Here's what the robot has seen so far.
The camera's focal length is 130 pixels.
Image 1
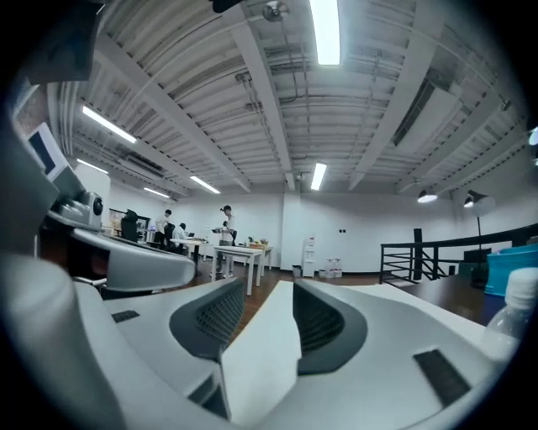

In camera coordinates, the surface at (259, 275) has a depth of 2.47 m.
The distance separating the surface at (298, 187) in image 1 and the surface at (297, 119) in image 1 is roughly 2.28 m.
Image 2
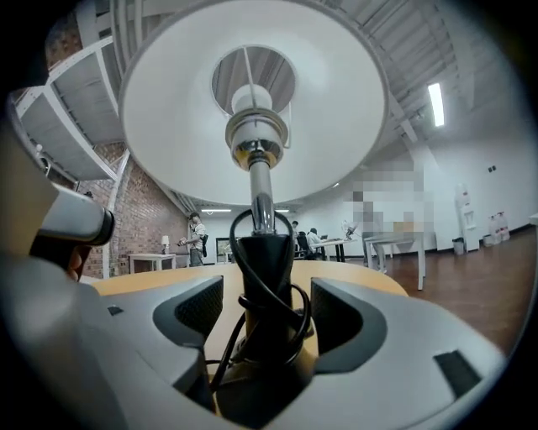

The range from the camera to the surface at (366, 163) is 3.06 m.
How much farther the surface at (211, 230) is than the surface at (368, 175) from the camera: 1.81 m.
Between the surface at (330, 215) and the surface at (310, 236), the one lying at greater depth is the surface at (330, 215).
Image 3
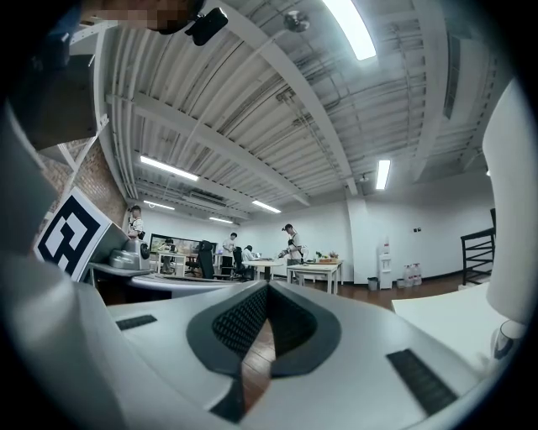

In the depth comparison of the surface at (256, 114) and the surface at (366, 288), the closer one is the surface at (256, 114).
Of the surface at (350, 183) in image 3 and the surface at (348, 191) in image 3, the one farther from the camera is the surface at (348, 191) in image 3.
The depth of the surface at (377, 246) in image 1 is 3.03 m.
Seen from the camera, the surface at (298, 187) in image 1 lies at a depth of 3.94 m.
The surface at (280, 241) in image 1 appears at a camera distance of 3.94 m.
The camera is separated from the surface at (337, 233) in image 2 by 4.16 m.
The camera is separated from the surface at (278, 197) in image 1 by 4.22 m.
